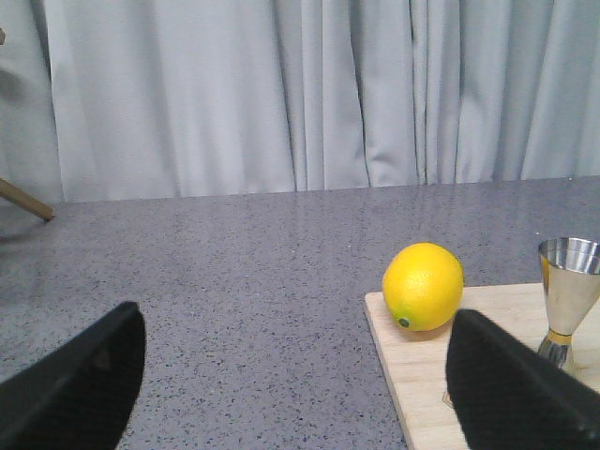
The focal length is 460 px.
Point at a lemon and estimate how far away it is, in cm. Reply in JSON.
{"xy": [424, 285], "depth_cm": 38.0}
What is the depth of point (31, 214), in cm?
71.3
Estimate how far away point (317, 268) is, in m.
0.544
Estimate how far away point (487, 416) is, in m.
0.097
